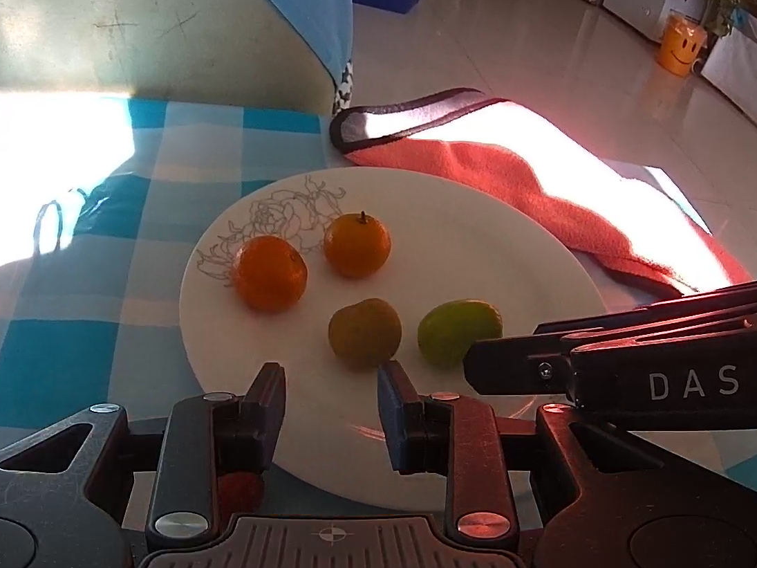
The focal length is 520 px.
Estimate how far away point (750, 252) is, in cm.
100.4
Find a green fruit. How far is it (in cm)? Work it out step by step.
Pixel: (458, 331)
Opposite edges: (422, 355), (491, 305)
Span in the image = sqrt((491 - 422)^2 + (355 - 305)^2) = 85 px
Physical span: about 3.5 cm
Distance from the camera = focal length * physical span / span in the image = 520 * 3.5 / 85 = 21.4 cm
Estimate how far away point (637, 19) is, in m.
2.203
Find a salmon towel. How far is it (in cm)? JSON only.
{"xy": [507, 174], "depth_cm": 32.1}
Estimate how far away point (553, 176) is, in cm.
31.6
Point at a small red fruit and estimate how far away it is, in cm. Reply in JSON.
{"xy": [240, 492], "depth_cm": 15.4}
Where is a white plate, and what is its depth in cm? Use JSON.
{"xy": [507, 250], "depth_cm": 27.0}
